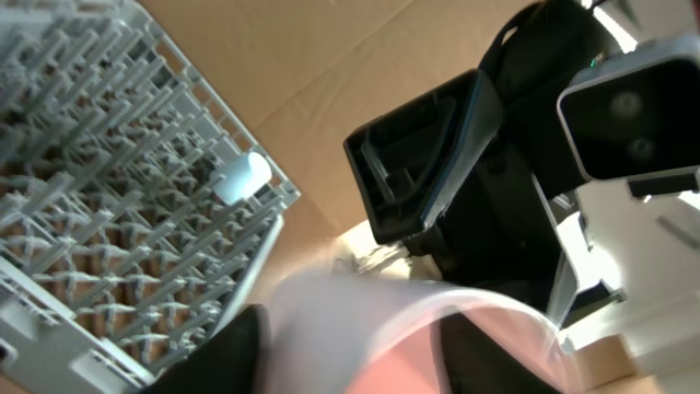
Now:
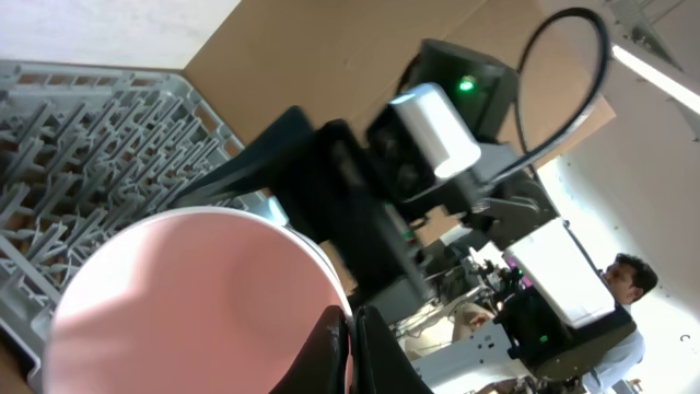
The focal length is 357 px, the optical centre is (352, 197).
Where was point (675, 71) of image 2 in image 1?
[635, 28]
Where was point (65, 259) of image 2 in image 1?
[22, 230]
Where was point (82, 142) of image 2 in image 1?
[25, 85]
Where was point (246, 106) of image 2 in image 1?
[212, 42]
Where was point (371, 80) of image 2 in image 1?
[355, 22]
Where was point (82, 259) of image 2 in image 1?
[44, 228]
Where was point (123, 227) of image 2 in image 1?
[89, 189]
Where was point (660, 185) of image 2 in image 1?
hidden
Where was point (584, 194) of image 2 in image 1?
hidden
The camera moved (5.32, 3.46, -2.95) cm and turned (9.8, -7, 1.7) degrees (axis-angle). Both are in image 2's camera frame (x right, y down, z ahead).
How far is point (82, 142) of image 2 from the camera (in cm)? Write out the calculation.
Same point in image 1: (25, 85)
Lens distortion: small
Corrected for the turn = (25, 85) rotated by (-9.8, 7, -1.7) degrees = (104, 164)
Parallax in x = 104 − 82 = 22 px
Pixels from centre = 104 − 352 = -248 px
Depth = (focal length × move right − pixels from centre × move ahead) ÷ parallax = (357 × 5.32 − (-248) × (-2.95)) ÷ 22 = (1899.24 − 731.6) ÷ 22 = 1167.64 ÷ 22 = 53.1 cm
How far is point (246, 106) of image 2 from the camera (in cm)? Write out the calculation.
Same point in image 1: (212, 42)
Lens distortion: small
Corrected for the turn = (212, 42) rotated by (-9.8, 7, -1.7) degrees = (263, 118)
Parallax in x = 263 − 246 = 17 px
Pixels from centre = 263 − 352 = -89 px
Depth = (focal length × move right − pixels from centre × move ahead) ÷ parallax = (357 × 5.32 − (-89) × (-2.95)) ÷ 17 = (1899.24 − 262.55) ÷ 17 = 1636.69 ÷ 17 = 96.3 cm
